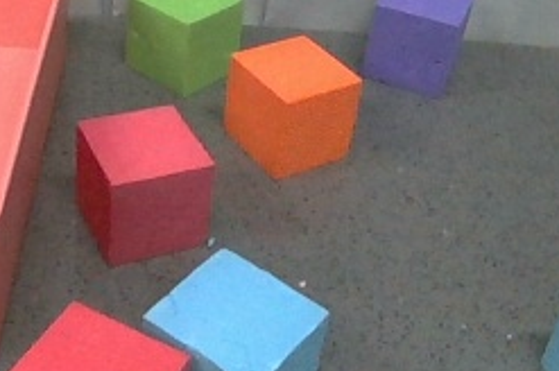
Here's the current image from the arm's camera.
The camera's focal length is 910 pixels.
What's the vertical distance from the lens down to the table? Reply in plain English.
The camera is at 34.8 cm.
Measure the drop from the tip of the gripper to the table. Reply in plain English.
The drop is 27.7 cm.
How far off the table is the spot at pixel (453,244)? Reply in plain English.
Its height is 0.0 cm.
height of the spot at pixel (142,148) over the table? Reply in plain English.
Its height is 6.0 cm.
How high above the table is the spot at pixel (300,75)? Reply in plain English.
It's 5.9 cm up.
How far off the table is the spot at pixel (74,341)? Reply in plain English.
Its height is 5.9 cm.
